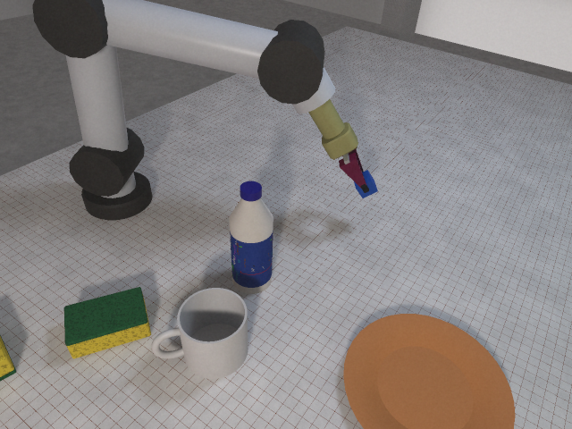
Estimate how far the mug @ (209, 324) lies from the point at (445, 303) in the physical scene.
About 374 mm.

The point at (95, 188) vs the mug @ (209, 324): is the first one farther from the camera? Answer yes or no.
Yes

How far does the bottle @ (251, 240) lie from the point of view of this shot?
The bottle @ (251, 240) sits about 614 mm away.

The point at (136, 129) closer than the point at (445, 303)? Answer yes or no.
No

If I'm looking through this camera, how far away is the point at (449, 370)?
Somewhere near 589 mm.

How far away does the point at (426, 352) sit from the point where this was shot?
It's 610 mm away.

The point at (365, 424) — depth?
The depth is 516 mm.

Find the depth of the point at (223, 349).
Around 538 mm.

